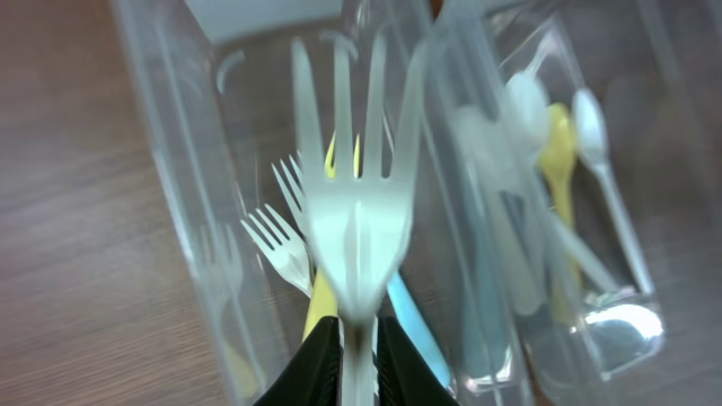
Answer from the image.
Camera distance of point <447, 321>, in cm? Leave out the unit.

27.3

I need the actual distance from point <446, 355> to point <447, 321>, not the on-screen one. [cm] Leave out the unit.

2.5

the depth at point <203, 183>, in cm? Leave out the unit.

25.5

Which is nearer to the camera, would you say: point <598, 40> or point <124, 53>?

point <124, 53>

Report the depth value at point <524, 197>. [cm] Leave out the unit.

28.0

Between point <164, 321> and point <524, 197>, how far is it, in cm? Leave out the unit.

27.6

